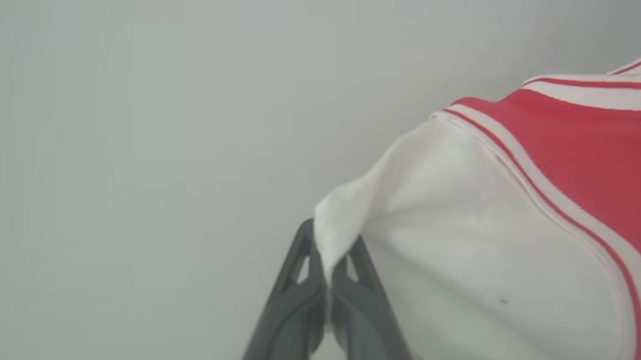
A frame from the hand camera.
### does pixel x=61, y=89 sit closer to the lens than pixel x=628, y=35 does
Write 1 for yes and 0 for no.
1

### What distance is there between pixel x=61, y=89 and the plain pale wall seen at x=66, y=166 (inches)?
2.7

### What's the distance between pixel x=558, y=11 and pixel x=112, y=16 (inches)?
18.1

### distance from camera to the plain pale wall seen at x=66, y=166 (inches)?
14.7

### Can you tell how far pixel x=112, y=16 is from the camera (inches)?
13.5

